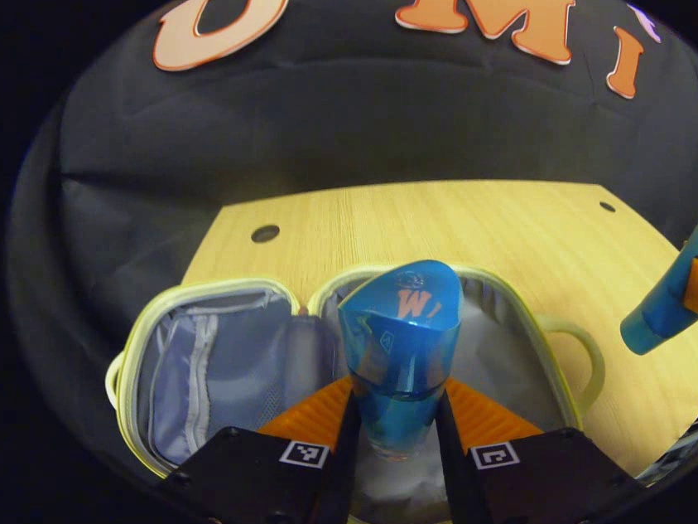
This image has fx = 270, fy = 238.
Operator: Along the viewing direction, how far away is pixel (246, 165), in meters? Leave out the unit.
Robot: 0.506
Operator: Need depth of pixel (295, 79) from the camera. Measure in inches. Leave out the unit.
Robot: 14.2
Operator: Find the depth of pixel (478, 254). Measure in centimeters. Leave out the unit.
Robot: 40.3
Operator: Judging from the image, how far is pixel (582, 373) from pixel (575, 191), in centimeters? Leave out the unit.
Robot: 61.9
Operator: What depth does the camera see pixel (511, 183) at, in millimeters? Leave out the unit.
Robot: 570
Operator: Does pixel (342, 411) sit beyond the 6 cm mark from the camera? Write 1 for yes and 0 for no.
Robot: 1
